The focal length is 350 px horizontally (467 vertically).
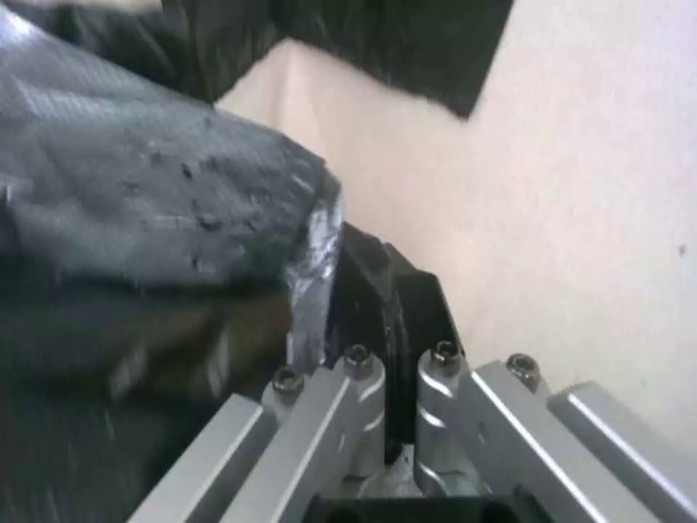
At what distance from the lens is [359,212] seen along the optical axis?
41.9 cm

